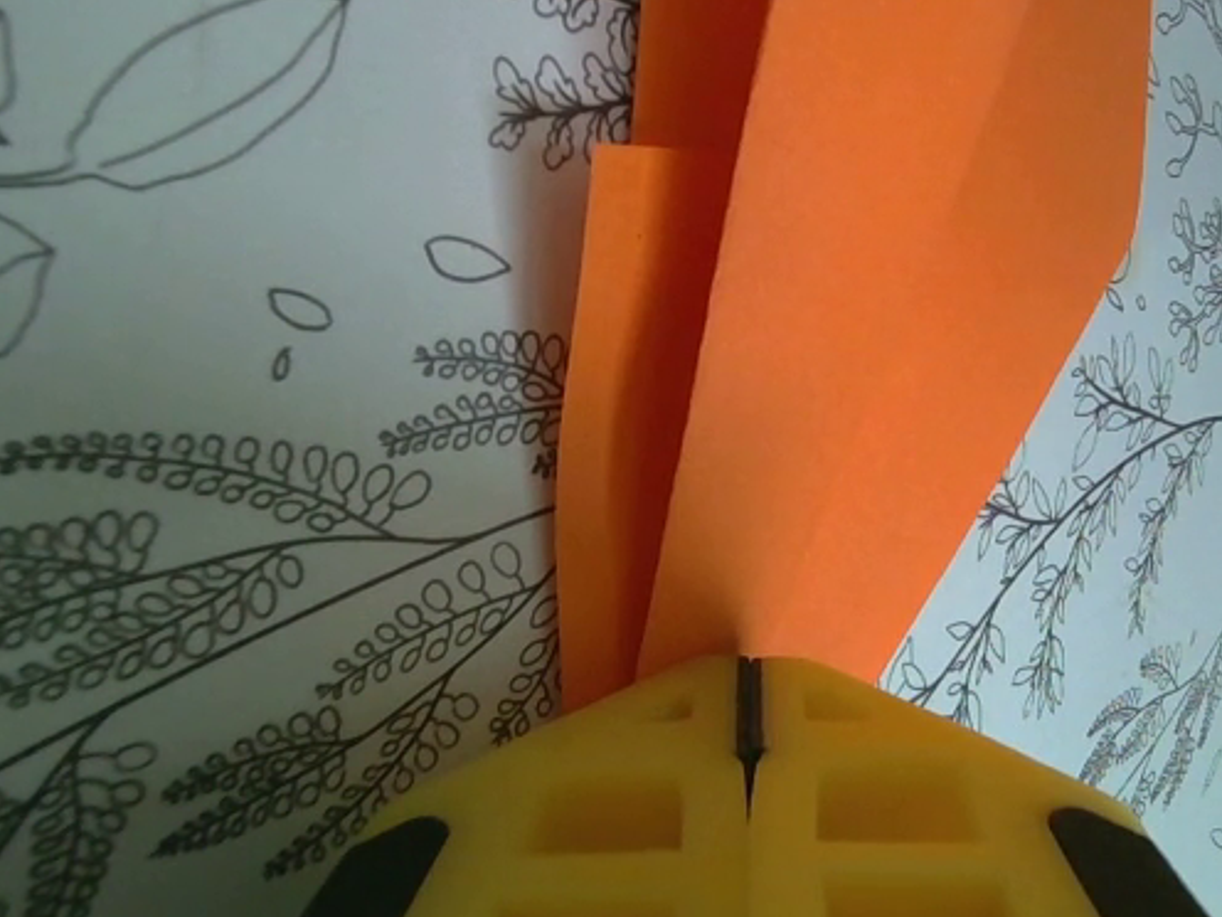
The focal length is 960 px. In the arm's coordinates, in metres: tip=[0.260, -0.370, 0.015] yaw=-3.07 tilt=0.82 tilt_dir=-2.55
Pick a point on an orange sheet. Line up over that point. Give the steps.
Orange sheet: at (930, 218)
Going straight down, the gripper lands at: (720, 693)
Gap right in the image ≈ 0.019 m
Gap up in the image ≈ 0.047 m
Image right, in the arm's axes = (cos(yaw), sin(yaw)) = (cos(-3.07), sin(-3.07)) = (-0.997, -0.072)
Image up, in the arm's axes = (-sin(yaw), cos(yaw)) = (0.072, -0.997)
Move = gap right × image right + gap up × image up = 0.019 × (-0.997, -0.072) + 0.047 × (0.072, -0.997) = (-0.016, -0.048) m
New position = tip + move = (0.260, -0.370) + (-0.016, -0.048) = (0.244, -0.418) m
Distance to move = √((-0.016)² + (-0.048)²) = 0.051 m
Lined up before moving (within 0.02 m)? 0.051 ≥ 0.02, so no
